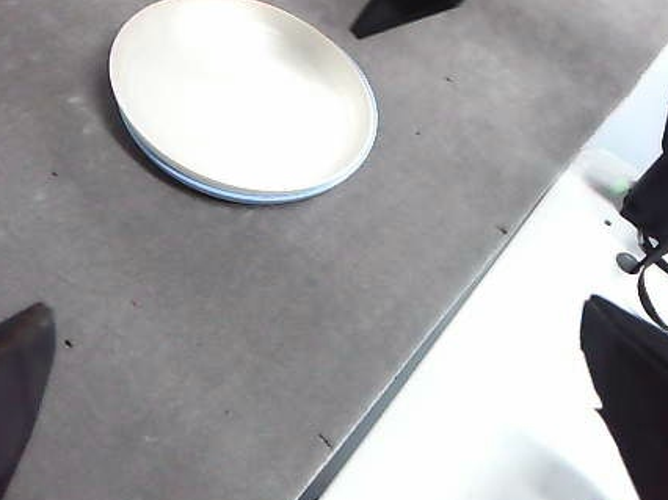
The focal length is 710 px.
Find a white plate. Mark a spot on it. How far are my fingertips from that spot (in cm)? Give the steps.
Where the fingertips would meet: at (326, 319), depth ≈ 12.3 cm
White plate: at (240, 99), depth ≈ 55.0 cm
Forward = object depth - fingertip depth = 55.0 - 12.3 = 42.7 cm
Right of the fingertips ≈ -6.3 cm
Down from the fingertips ≈ -6.8 cm
Distance = √(forward² + right² + down²) = √(42.7² + (-6.3)² + (-6.8)²) = 43.7 cm
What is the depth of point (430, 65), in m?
0.65
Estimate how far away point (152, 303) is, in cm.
43.9
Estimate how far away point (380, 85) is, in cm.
61.9
